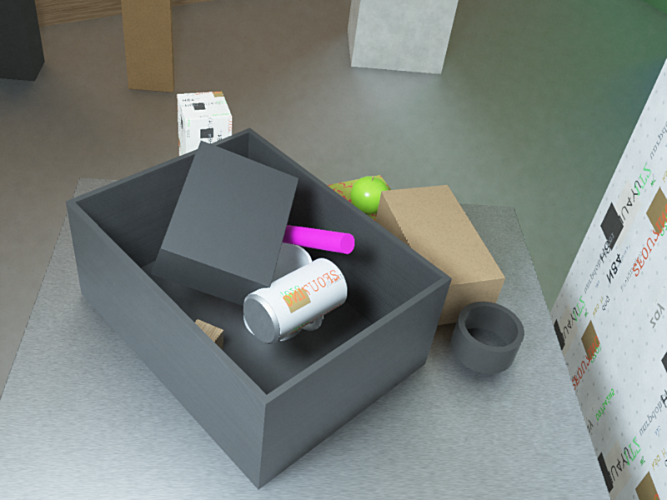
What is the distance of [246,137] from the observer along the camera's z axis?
110.9 cm

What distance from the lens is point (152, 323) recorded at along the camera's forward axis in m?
0.897

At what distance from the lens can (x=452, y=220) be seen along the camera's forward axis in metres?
1.141

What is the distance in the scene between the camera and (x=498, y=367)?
1.029m

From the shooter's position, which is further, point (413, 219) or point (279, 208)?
point (413, 219)

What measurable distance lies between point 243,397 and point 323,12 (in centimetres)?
306.2

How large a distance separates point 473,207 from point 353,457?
565 millimetres

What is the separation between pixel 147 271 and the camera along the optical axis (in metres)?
1.104

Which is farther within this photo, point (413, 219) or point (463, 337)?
point (413, 219)

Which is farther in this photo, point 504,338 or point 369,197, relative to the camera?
point 369,197

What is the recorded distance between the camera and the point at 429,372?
3.368 feet

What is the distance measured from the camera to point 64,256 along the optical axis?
1112 mm

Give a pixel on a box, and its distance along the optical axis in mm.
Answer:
[227, 225], 898 mm

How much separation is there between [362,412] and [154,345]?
0.280 m

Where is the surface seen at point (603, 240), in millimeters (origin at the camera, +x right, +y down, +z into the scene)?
(482, -17, 1323)

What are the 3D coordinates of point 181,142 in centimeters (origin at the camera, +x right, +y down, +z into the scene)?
(-23.3, -16.4, 113.3)

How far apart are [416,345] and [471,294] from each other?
144 mm

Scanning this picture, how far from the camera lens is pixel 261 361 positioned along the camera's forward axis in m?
1.004
